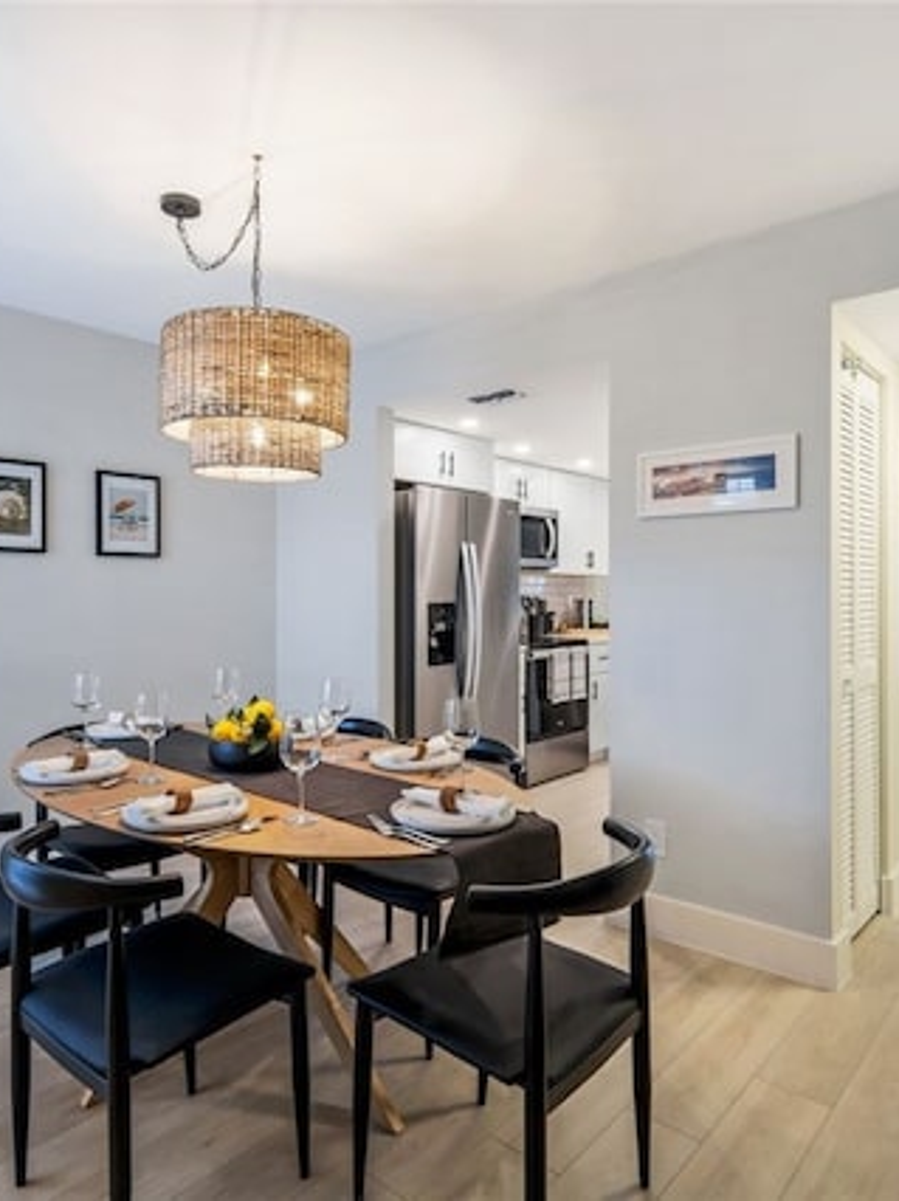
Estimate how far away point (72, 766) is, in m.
2.281
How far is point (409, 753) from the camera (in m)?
2.484
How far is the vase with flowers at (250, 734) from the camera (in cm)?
238.9
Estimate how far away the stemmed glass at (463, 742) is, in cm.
251.8
